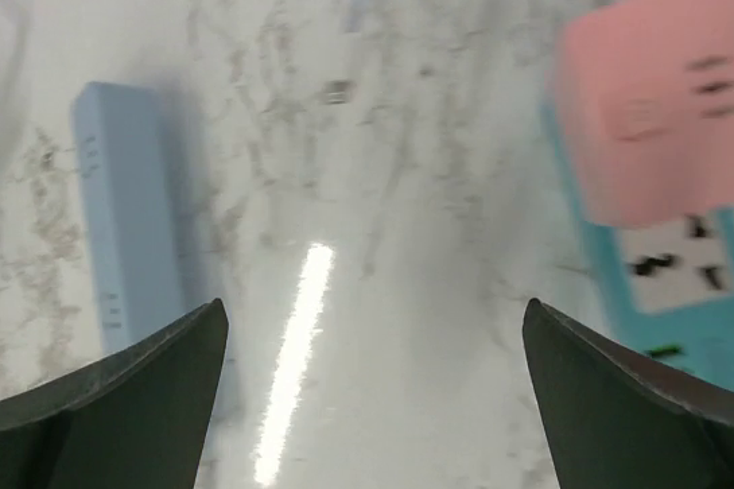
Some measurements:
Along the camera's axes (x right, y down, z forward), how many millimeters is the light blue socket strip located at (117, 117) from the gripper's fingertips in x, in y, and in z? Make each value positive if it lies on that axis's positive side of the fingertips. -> [-117, -78, 88]
